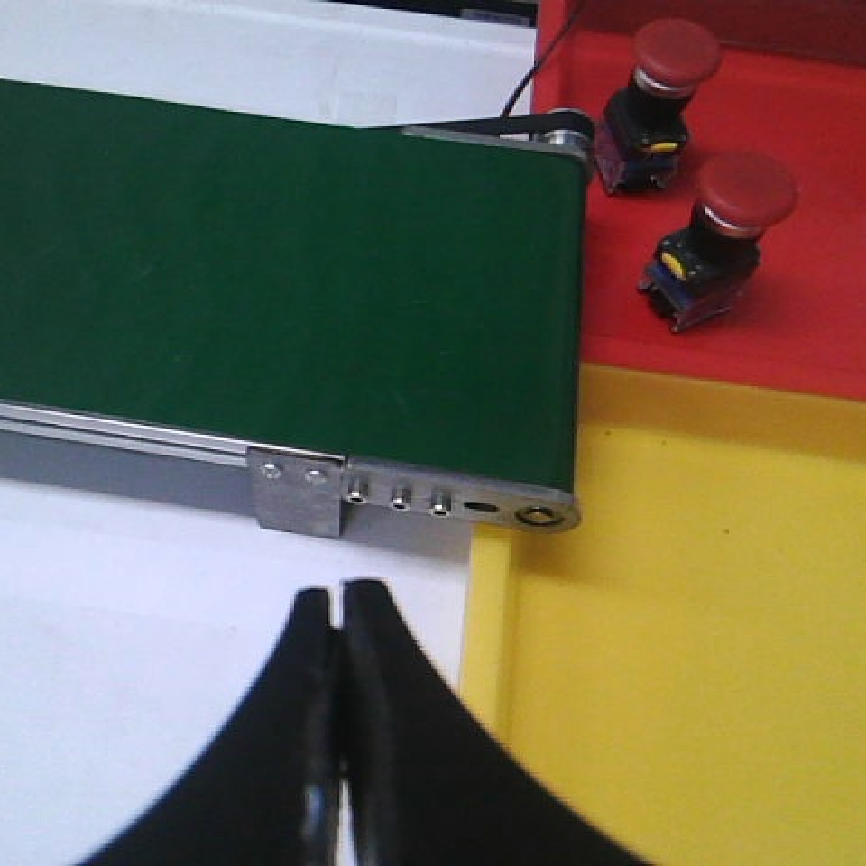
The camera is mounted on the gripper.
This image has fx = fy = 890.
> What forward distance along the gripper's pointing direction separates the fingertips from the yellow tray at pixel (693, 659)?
About 18.6cm.
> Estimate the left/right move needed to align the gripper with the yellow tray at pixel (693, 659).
Right 13.1cm.
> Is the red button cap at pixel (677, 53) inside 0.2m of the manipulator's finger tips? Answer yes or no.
No.
